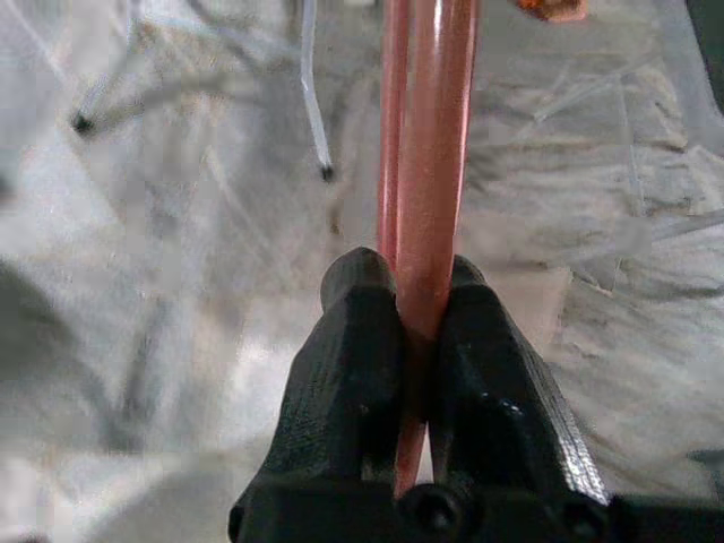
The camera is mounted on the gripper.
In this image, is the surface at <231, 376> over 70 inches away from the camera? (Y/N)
N
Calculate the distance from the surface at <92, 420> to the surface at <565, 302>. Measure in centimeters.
~81.6 centimeters
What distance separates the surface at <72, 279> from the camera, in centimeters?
~72.7 centimeters
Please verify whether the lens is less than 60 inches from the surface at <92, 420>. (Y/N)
Y
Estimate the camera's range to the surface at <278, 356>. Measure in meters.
~0.741 meters
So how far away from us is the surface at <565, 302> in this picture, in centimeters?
~87.1 centimeters
